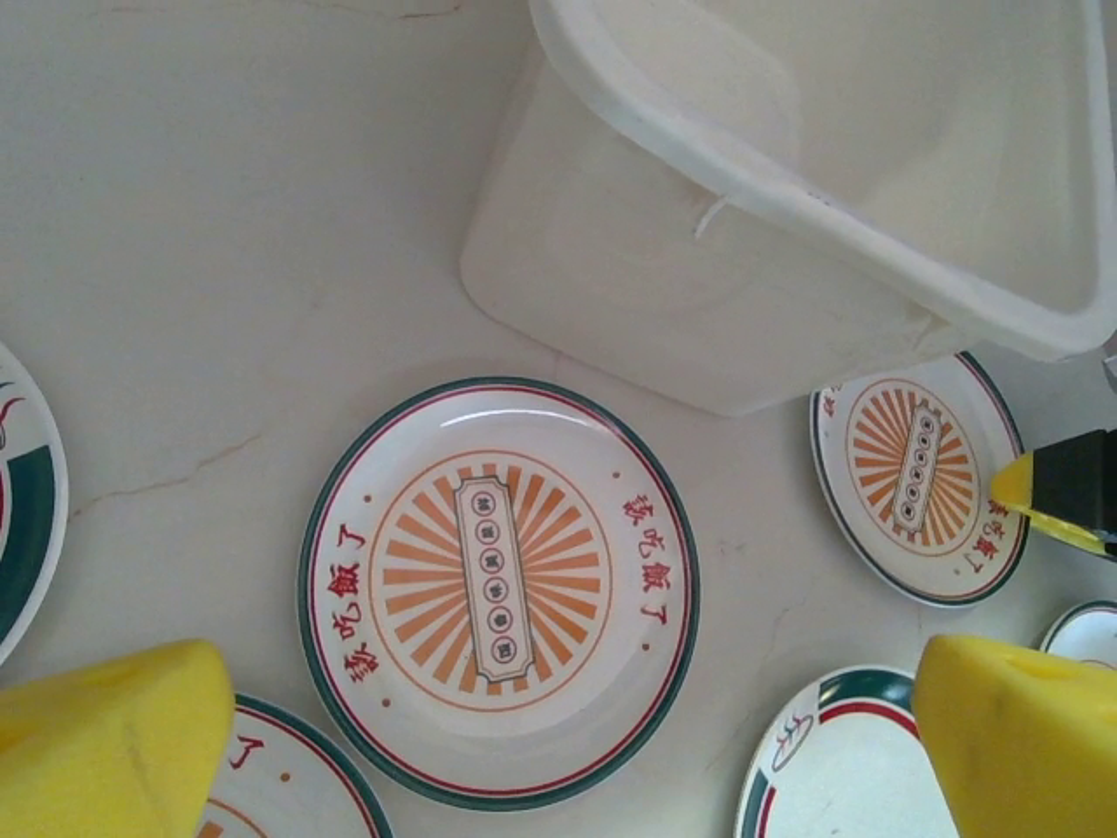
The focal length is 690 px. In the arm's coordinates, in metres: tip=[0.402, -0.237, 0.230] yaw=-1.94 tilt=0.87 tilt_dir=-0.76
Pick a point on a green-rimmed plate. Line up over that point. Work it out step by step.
Green-rimmed plate: pixel (32, 463)
Going straight down, the gripper lands at: (360, 664)
Error right in the picture ≈ -0.119 m
Error up in the picture ≈ 0.067 m
Picture right, in the arm's axes = (cos(yaw), sin(yaw)) = (cos(-1.94), sin(-1.94)) = (-0.361, -0.933)
Picture up, in the arm's axes = (-sin(yaw), cos(yaw)) = (0.933, -0.361)
Move = error right × picture right + error up × picture up = -0.119 × (-0.361, -0.933) + 0.067 × (0.933, -0.361) = (0.105, 0.087) m
Goal = tip + move = (0.402, -0.237) + (0.105, 0.087) = (0.507, -0.150) m
Distance to move = √(0.105² + 0.087²) = 0.136 m
Lined up before moving (within 0.02 m)? 0.136 ≥ 0.02, so no
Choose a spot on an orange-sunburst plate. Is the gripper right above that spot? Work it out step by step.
Orange-sunburst plate: pixel (498, 571)
Going straight down, the gripper lands at: (360, 664)
Error right in the picture ≈ 0.058 m
Error up in the picture ≈ 0.039 m
Picture right, in the arm's axes = (cos(yaw), sin(yaw)) = (cos(-1.94), sin(-1.94)) = (-0.361, -0.933)
Picture up, in the arm's axes = (-sin(yaw), cos(yaw)) = (0.933, -0.361)
Move = error right × picture right + error up × picture up = 0.058 × (-0.361, -0.933) + 0.039 × (0.933, -0.361) = (0.015, -0.068) m
Goal = tip + move = (0.402, -0.237) + (0.015, -0.068) = (0.417, -0.305) m
Distance to move = √(0.015² + (-0.068)²) = 0.070 m
Lined up (within 0.02 m)? 0.070 ≥ 0.02, so no
